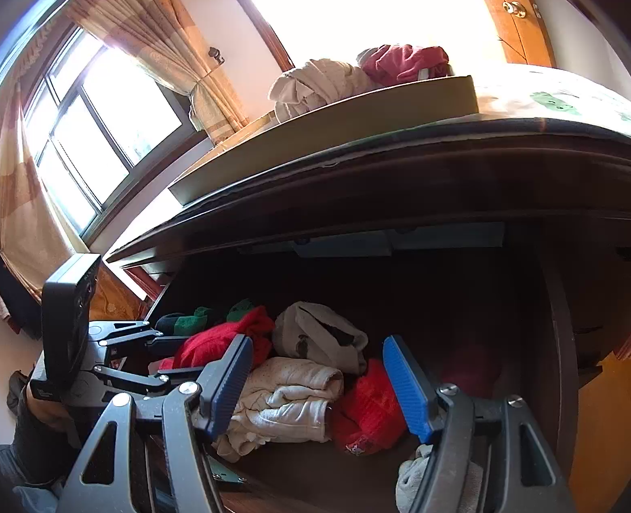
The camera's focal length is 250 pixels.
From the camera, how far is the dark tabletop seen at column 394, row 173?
Approximately 0.115 m.
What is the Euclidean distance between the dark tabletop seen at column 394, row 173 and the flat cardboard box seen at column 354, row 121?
Best guess: 0.041 m.
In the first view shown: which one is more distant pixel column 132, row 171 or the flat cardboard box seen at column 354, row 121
Pixel column 132, row 171 sits farther back.
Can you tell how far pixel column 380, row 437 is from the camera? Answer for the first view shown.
Around 0.114 m.
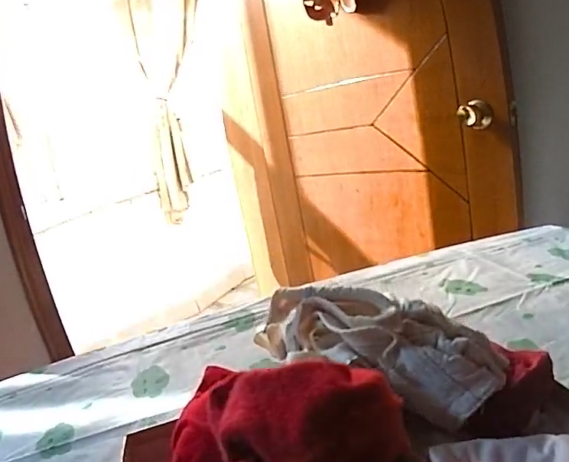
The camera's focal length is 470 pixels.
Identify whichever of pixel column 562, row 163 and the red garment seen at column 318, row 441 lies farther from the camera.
Pixel column 562, row 163 is further.
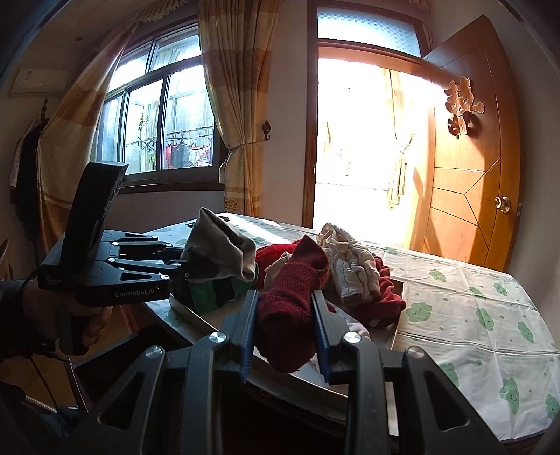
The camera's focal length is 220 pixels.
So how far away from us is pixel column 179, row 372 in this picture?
0.062 m, roughly.
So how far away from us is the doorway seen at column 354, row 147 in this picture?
The doorway seen at column 354, row 147 sits about 2.634 m away.
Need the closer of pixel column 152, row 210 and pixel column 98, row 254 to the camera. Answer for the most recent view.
Pixel column 98, row 254 is closer.
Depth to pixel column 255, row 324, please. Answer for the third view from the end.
Roughly 0.186 m.
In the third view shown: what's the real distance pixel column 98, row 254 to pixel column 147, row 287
I get 0.068 m.
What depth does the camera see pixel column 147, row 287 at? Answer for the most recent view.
Estimated at 0.137 m.
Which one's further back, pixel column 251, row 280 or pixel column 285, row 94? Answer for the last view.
It would be pixel column 285, row 94.
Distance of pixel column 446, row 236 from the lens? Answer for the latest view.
Pixel column 446, row 236 sits about 0.910 m away.
